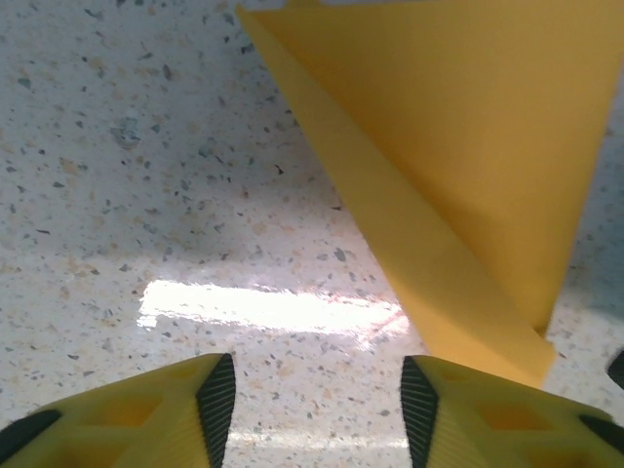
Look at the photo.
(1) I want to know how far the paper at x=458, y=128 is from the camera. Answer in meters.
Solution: It's roughly 0.115 meters from the lens.
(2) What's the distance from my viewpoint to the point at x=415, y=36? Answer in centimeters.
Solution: The point at x=415, y=36 sits about 10.4 centimeters away.
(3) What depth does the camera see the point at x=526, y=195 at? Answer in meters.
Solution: Depth: 0.127 meters.
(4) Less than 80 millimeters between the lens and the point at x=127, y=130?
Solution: no
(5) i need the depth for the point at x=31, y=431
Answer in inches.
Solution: It's about 2.3 inches away.
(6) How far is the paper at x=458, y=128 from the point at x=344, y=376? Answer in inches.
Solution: Straight line: 3.8 inches.
